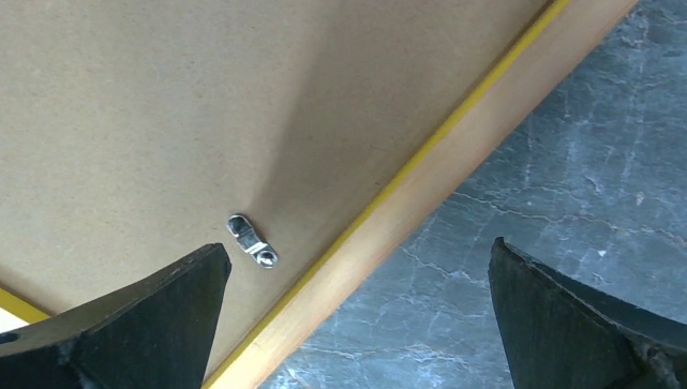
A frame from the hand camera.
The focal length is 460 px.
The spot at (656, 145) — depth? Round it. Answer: 0.16 m
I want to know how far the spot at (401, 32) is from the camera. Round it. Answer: 0.14 m
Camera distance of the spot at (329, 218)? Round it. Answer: 0.16 m
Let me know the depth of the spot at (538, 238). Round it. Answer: 0.17 m
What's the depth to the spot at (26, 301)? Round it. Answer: 0.18 m
